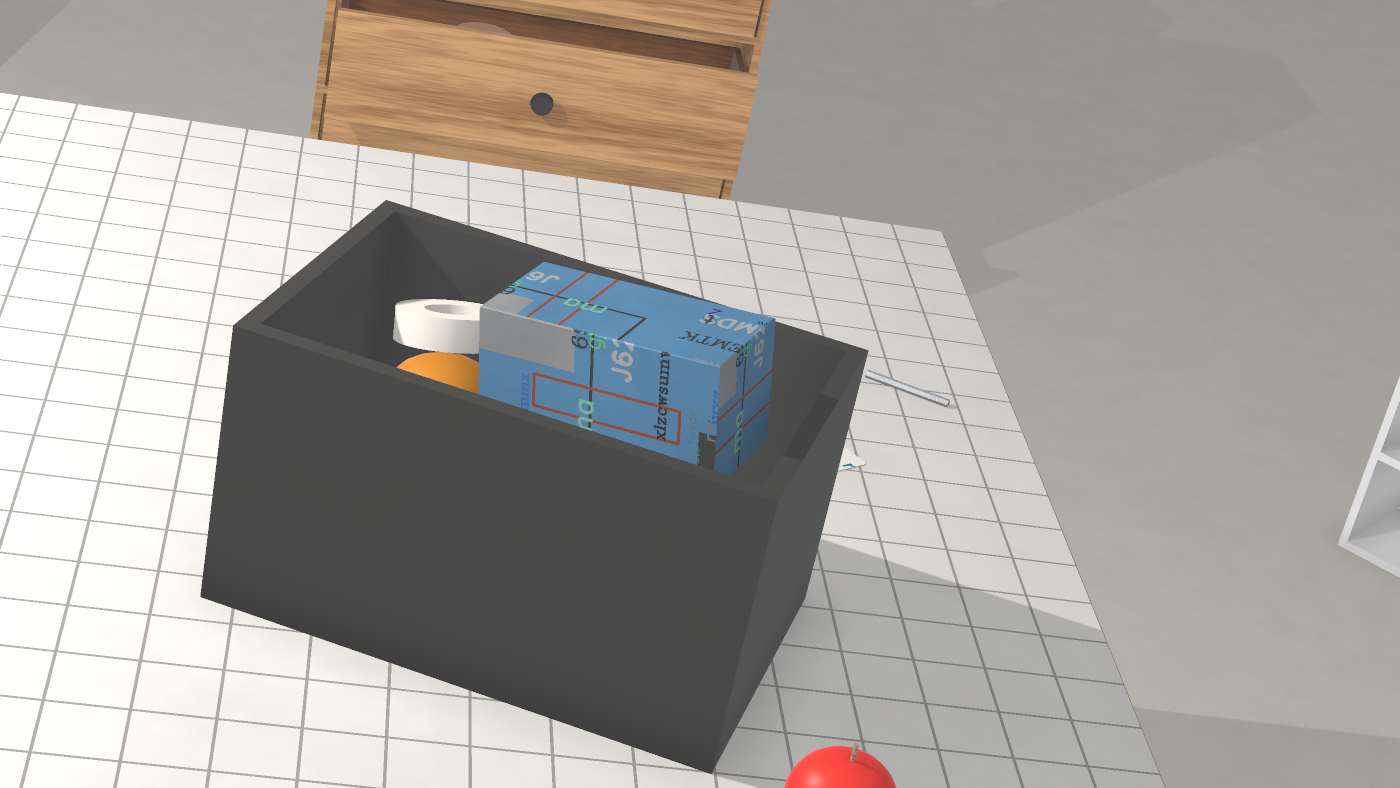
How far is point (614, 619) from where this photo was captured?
128.8 cm

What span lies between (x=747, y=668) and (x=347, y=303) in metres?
0.32

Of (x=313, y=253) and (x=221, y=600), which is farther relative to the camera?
(x=313, y=253)

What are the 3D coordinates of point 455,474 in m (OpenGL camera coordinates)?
(-0.127, -0.042, -1.281)

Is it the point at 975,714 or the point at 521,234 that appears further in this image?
the point at 521,234

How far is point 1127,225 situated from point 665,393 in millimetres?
2784

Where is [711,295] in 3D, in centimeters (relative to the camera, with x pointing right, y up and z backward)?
(0.9, 7.3, -183.4)

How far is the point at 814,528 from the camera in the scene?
1419 mm

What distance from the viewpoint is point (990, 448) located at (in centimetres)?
170.4

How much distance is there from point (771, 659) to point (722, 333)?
220 mm

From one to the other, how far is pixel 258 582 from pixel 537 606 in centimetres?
16.2

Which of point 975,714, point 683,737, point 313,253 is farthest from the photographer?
point 313,253

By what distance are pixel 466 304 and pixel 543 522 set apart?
19.6cm

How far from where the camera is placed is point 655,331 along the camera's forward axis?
4.242 ft

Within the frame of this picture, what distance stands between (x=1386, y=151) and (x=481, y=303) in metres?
3.40

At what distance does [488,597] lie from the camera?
1306mm

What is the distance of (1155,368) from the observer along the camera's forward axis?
11.473 ft

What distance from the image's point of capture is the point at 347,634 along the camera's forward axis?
1.34 metres

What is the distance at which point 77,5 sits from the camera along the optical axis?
391.0 cm

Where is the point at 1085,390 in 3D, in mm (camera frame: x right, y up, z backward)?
(529, 5, -3388)

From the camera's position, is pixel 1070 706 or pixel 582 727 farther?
pixel 1070 706

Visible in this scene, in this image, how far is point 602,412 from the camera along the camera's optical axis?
130.3 centimetres

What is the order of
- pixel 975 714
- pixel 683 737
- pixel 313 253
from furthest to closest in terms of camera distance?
pixel 313 253
pixel 975 714
pixel 683 737
